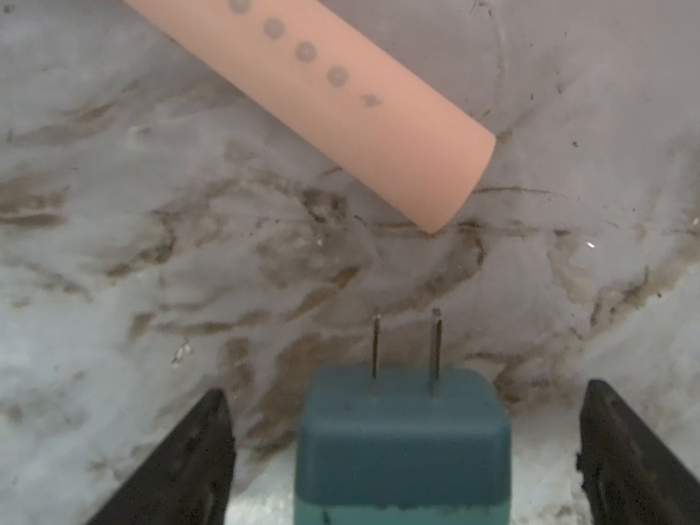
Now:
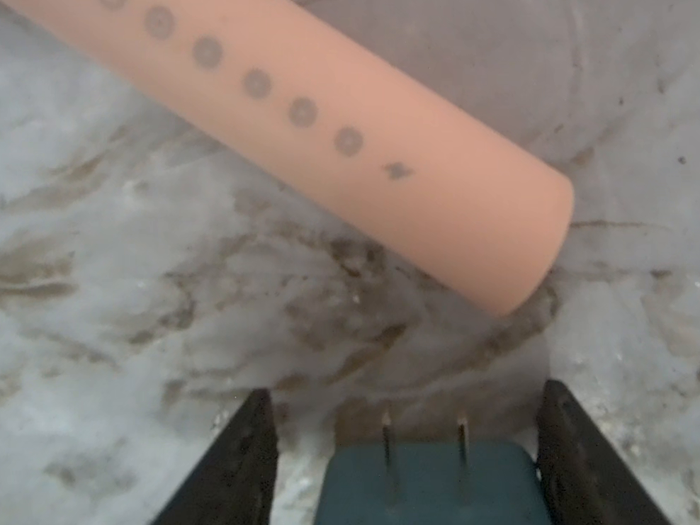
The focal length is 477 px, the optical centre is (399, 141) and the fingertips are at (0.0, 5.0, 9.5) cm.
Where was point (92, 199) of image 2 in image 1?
[96, 140]
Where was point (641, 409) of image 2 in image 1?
[548, 350]
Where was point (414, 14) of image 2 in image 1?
[384, 18]
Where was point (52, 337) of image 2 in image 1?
[31, 267]
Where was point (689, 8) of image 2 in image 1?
[577, 35]
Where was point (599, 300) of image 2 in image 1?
[515, 252]
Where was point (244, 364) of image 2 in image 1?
[213, 299]
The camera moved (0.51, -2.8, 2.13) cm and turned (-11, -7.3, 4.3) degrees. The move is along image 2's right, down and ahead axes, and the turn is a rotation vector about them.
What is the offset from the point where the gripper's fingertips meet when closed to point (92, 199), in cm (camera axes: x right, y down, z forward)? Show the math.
Same point in image 1: (96, 140)
Lens distortion: small
With the camera's turn undone = (96, 140) rotated by (11, 7.3, -4.3) degrees = (169, 70)
Shift in y = 70 - 199 = -129 px
Pixels from centre = 70 - 141 = -71 px
Depth = (focal length * move down - pixels from centre * move ahead) / shift = (477 * (-2.8) - (-71) * 2.13) / (-129) = (-1335.6 - (-151.23)) / (-129) = -1184.37 / (-129) = 9.2 cm
Right of the camera = (x - centre x) * depth / focal length = (92 - 399) * 9.2 / 477 = -5.9 cm
Down from the camera = (y - centre y) * depth / focal length = (199 - 141) * 9.2 / 477 = 1.1 cm
From the fingertips = (right, down, depth) - fingertips = (-5.9, 1.1, 9.2) - (0.0, 5.0, 9.5) = (-5.9, -3.9, -0.3) cm
Between the fingers? no
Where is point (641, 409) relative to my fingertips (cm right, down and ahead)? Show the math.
Same point in image 1: (548, 350)
Lens distortion: small
With the camera's turn undone = (548, 350) rotated by (11, 7.3, -4.3) degrees = (618, 242)
Shift in y = 242 - 409 = -167 px
Pixels from centre = 242 - 141 = 101 px
Depth = (focal length * move down - pixels from centre * move ahead) / shift = (477 * (-2.8) - 101 * 2.13) / (-167) = (-1335.6 - 215.13) / (-167) = -1550.73 / (-167) = 9.3 cm
Right of the camera ≈ 4.8 cm
Down from the camera ≈ 4.9 cm
From the fingertips = (right, down, depth) - fingertips = (4.8, 4.9, 9.3) - (0.0, 5.0, 9.5) = (4.8, -0.1, -0.2) cm
Between the fingers? maybe
